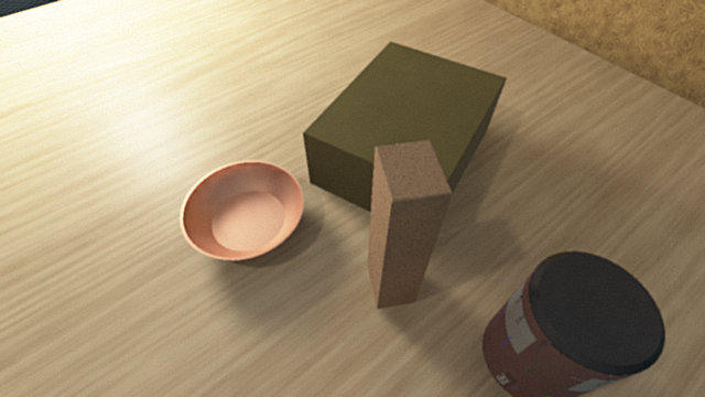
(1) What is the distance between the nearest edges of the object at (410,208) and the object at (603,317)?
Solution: 2.4 in.
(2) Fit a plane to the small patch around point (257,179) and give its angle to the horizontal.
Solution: 45°.
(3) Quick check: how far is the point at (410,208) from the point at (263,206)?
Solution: 8.4 in.
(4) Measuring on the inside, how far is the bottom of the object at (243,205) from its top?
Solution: 0.9 in.
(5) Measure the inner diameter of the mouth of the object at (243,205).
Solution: 4.4 in.
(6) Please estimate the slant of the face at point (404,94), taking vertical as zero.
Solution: 90°.
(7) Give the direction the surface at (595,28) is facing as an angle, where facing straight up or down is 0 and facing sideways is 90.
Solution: 90°.
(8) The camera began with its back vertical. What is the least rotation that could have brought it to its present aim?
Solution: 53°.
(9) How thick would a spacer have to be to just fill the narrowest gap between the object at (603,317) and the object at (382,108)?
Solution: 3.6 in.
